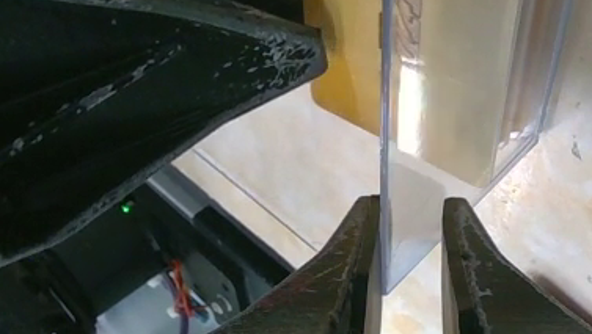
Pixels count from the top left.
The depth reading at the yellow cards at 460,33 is 5.3 inches.
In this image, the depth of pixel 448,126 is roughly 6.0 inches.
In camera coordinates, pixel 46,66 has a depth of 5.4 inches.
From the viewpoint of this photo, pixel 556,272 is 7.8 inches away.
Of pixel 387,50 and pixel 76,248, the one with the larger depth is pixel 76,248.
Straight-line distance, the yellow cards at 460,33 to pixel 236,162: 8.6 inches.
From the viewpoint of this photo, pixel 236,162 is 13.5 inches away.
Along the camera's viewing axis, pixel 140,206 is 18.7 inches out.
